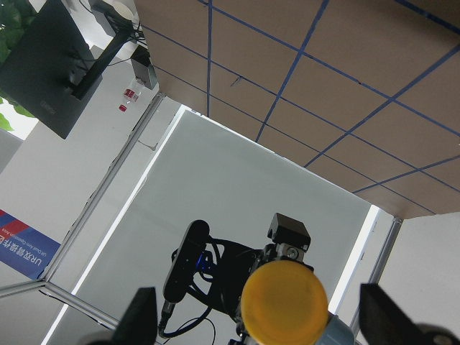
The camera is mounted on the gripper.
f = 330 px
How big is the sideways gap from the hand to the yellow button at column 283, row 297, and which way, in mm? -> Right by 10 millimetres.
